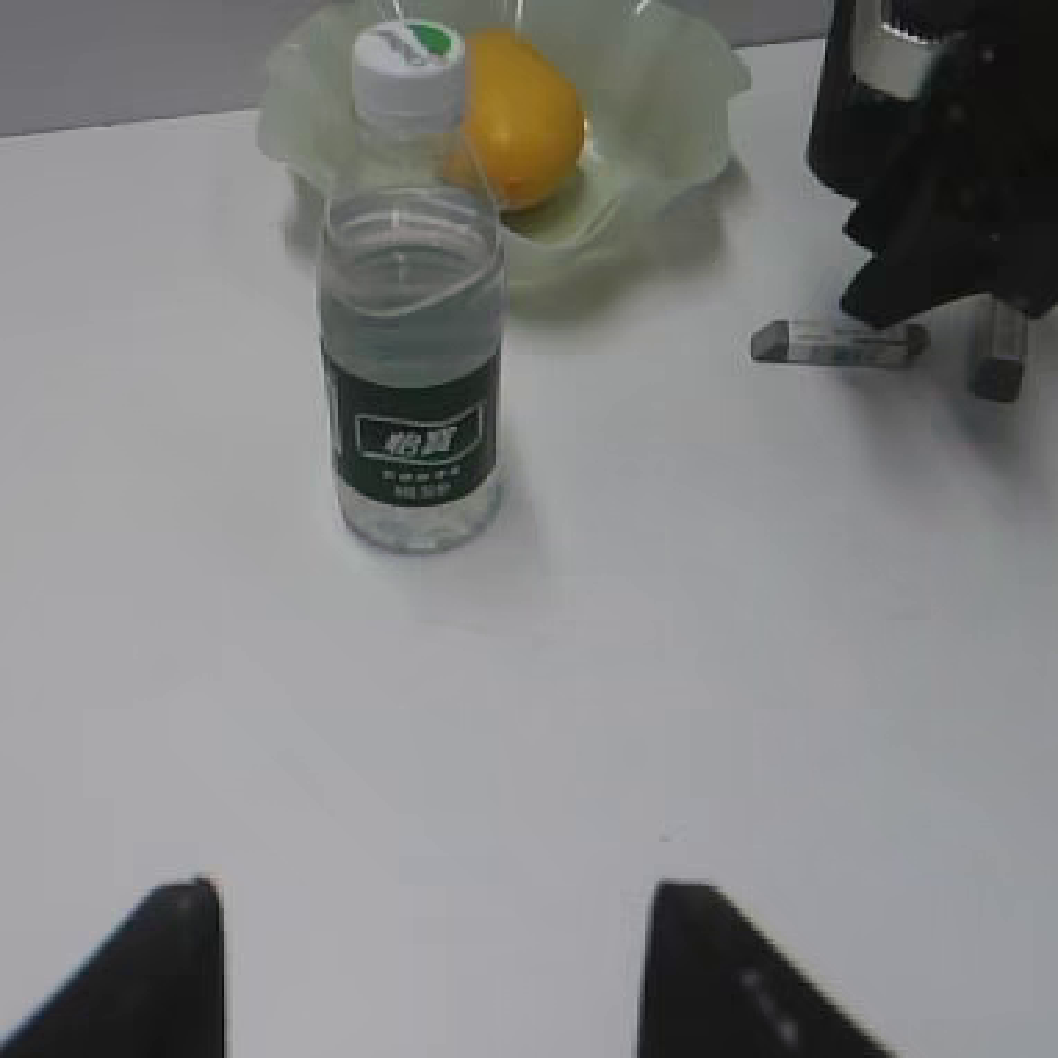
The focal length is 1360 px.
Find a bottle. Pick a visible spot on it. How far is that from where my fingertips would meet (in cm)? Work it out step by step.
Where the fingertips would meet: pixel (429, 1016), depth: about 12.0 cm
Bottle: pixel (414, 242), depth: about 39.9 cm
Ahead = object depth - fingertip depth = 39.9 - 12.0 = 27.9 cm
Right of the fingertips: about 0.2 cm
Down from the fingertips: about -14.4 cm
Total distance = sqrt(ahead^2 + right^2 + down^2) = sqrt(27.9^2 + 0.2^2 + (-14.4)^2) = 31.4 cm
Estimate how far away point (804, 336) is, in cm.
53.9
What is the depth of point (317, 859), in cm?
40.0
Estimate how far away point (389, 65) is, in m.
0.37
